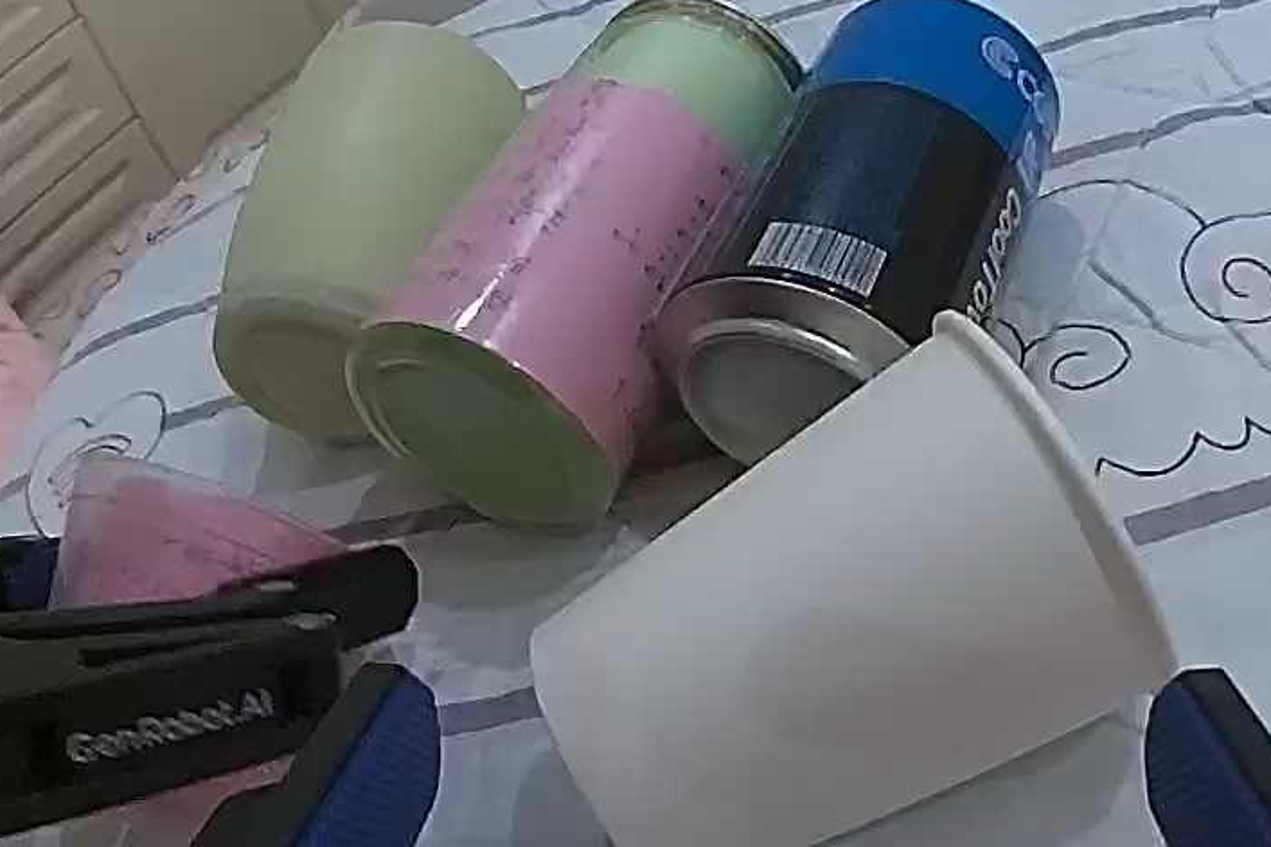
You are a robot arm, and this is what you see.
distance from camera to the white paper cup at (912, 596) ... 151 mm
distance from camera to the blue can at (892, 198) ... 216 mm
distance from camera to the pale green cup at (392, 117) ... 278 mm
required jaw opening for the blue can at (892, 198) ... 54 mm
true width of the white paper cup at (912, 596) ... 57 mm
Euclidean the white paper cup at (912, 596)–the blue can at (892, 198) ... 93 mm
